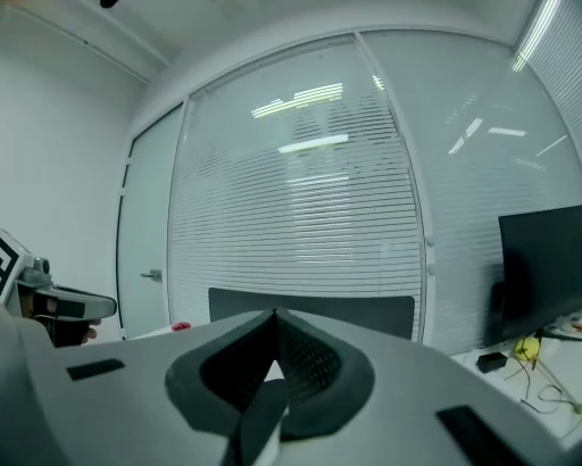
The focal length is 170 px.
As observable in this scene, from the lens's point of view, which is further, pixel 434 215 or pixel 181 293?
pixel 181 293

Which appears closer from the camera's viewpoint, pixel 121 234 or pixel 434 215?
pixel 434 215

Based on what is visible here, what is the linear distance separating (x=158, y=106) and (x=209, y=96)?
2.404 feet

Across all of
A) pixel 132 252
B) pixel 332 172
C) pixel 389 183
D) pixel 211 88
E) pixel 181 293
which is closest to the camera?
pixel 389 183

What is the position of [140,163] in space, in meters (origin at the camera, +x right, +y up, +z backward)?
(-1.294, 0.595, -1.099)

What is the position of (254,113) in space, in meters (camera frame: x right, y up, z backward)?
(-0.184, 0.620, -0.757)

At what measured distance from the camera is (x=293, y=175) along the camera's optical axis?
662 mm

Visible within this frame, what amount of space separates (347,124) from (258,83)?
0.61 metres

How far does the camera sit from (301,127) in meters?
0.67

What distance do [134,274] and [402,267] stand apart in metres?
1.62

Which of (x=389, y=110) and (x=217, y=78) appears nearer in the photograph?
(x=389, y=110)

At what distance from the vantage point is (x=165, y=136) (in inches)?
39.49

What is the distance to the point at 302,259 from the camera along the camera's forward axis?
62.5cm

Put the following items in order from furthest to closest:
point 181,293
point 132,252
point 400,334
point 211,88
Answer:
point 132,252 → point 211,88 → point 181,293 → point 400,334

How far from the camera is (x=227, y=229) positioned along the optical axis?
736mm

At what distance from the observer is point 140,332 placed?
37.38 inches

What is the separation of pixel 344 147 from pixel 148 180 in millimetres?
1350

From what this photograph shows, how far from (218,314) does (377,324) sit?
0.61m

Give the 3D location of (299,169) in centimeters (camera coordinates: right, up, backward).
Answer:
(3.6, 25.1, -65.7)

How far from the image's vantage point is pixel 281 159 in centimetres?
68.6

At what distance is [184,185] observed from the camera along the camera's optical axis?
0.86 meters

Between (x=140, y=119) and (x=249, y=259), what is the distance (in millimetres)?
1948

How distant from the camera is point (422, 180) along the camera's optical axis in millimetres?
499
